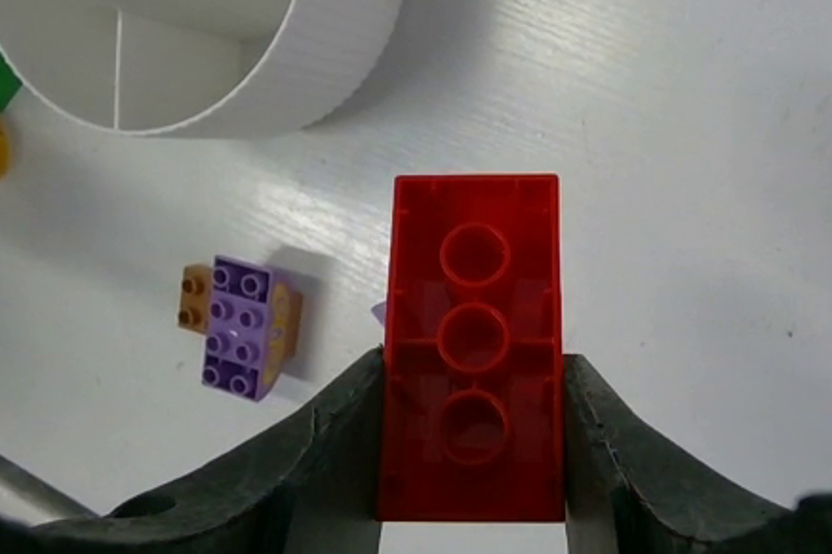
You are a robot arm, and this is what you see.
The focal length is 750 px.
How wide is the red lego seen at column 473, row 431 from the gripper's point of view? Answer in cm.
3.1 cm.

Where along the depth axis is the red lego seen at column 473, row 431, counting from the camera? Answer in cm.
13.0 cm.

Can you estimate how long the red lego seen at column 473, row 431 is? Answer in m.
0.062 m.

